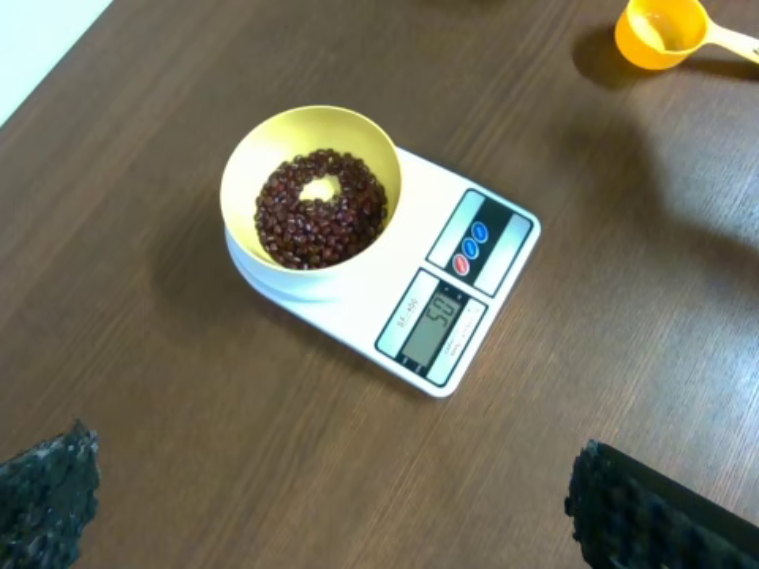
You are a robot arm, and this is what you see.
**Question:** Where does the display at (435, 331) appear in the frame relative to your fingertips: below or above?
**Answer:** above

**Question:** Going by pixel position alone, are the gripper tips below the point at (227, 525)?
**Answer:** no

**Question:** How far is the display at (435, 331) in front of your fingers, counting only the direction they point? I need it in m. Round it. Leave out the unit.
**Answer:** 0.24

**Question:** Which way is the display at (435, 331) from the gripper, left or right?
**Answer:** right

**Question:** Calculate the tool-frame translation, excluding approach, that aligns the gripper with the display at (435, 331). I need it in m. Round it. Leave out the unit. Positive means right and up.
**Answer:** 0.06, -0.11

